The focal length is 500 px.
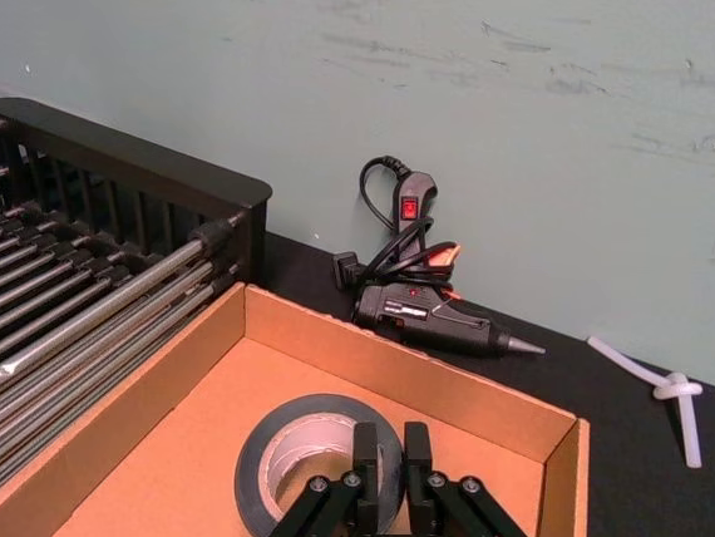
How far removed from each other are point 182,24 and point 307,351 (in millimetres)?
253

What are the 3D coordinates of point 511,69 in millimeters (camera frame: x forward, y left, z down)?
(282, -88, -114)

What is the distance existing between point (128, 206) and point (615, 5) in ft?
1.019

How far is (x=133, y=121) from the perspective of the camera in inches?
16.68

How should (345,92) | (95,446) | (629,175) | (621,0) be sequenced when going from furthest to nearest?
(345,92) > (629,175) > (621,0) > (95,446)

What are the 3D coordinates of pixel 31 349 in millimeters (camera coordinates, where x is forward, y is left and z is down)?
(179, 117, 29)

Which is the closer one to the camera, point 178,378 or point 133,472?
point 133,472

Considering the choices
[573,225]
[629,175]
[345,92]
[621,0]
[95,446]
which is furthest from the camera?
[345,92]

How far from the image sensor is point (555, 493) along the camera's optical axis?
8.73 inches

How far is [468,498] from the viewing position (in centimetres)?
14.4

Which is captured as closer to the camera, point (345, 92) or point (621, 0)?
point (621, 0)

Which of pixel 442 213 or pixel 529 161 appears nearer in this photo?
pixel 529 161

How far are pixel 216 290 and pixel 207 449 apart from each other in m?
0.084

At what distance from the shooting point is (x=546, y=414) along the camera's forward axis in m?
0.242

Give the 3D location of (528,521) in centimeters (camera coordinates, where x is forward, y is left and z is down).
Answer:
(22.9, -8.2, 12.2)

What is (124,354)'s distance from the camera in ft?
0.740

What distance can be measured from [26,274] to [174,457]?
0.562 ft

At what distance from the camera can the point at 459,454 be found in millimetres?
256

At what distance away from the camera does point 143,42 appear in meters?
0.382

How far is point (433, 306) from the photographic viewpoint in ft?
1.030

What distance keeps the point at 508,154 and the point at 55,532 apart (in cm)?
29.9

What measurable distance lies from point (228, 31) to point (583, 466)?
0.342 metres

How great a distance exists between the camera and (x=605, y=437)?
277 millimetres
